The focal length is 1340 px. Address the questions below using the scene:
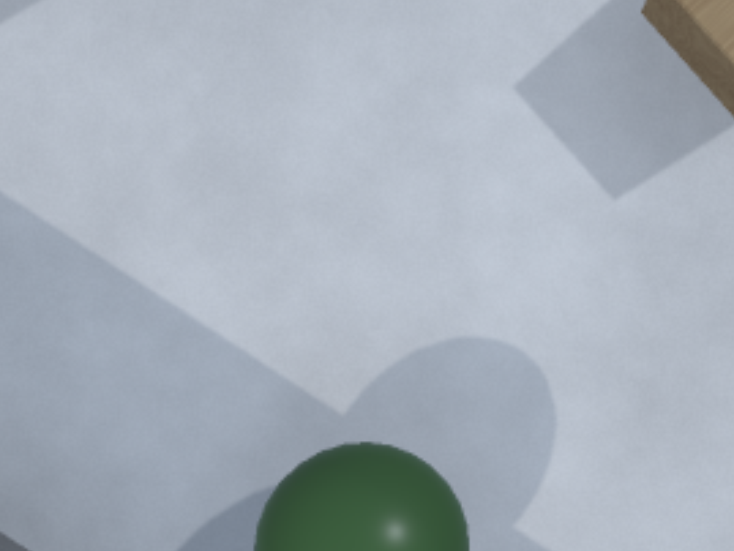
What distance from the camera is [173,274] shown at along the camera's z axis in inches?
15.48

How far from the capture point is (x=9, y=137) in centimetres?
39.9

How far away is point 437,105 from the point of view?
386 millimetres

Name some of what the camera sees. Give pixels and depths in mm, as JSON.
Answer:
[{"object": "ball", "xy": [361, 549], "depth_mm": 330}]

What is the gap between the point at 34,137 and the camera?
39.8cm
